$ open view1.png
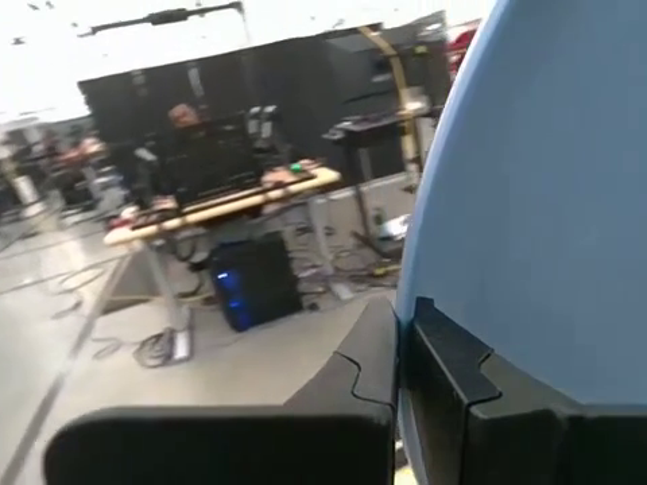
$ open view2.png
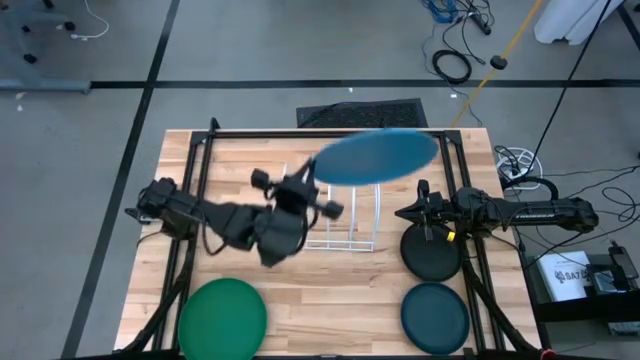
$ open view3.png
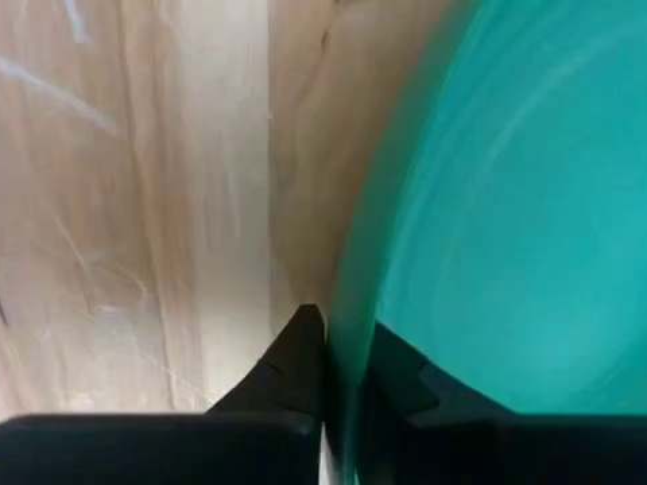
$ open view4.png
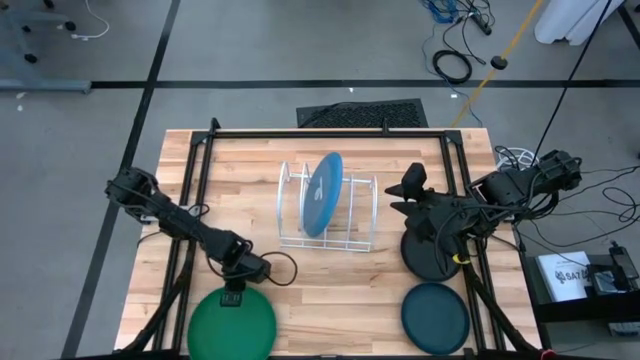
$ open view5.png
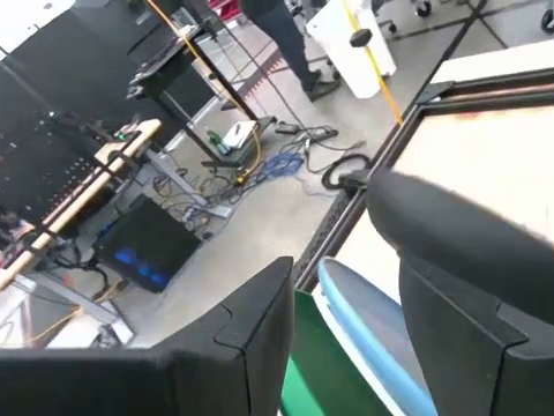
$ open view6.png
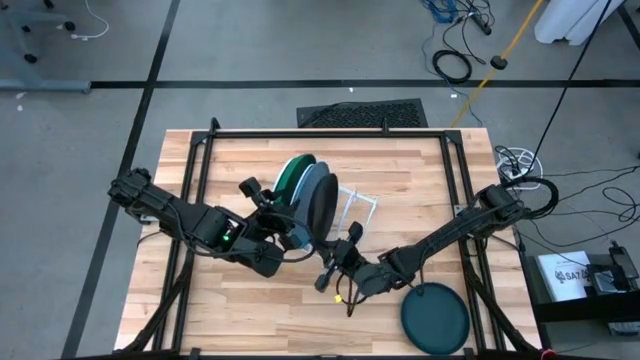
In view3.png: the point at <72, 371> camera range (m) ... 0.10
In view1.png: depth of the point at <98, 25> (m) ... 3.32
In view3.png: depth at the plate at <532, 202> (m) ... 0.12
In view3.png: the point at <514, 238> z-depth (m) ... 0.12
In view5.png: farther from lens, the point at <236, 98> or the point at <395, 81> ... point at <236, 98>
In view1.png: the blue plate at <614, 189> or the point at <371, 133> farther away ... point at <371, 133>
